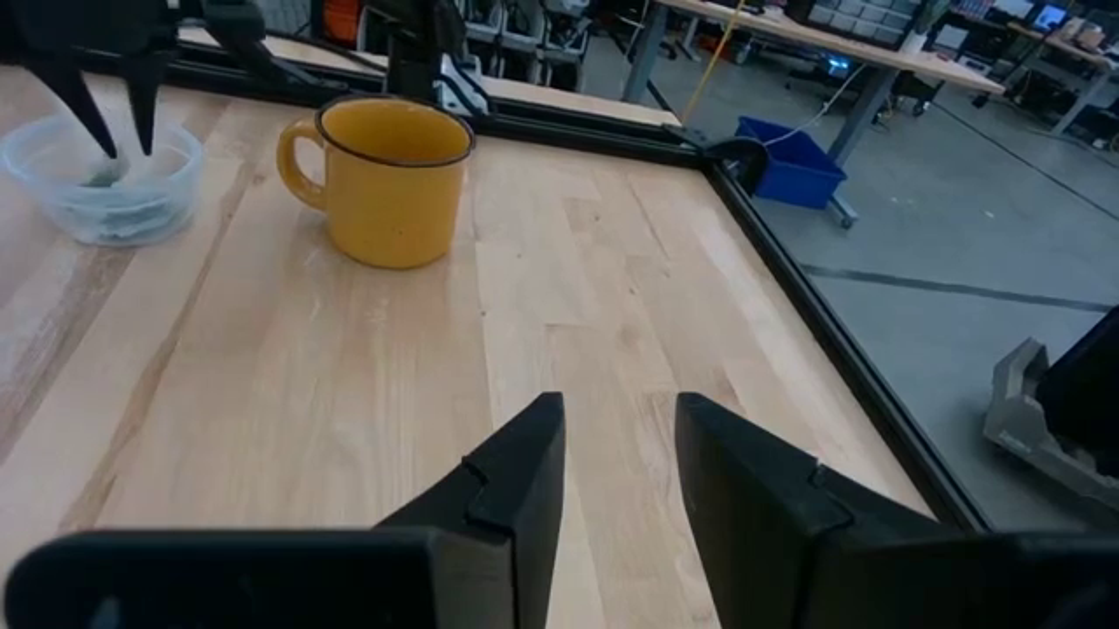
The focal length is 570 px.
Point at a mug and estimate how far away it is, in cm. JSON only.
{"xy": [389, 175], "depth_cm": 37.3}
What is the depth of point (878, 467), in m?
0.41
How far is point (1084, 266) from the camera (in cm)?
314.5
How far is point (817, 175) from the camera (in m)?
2.73
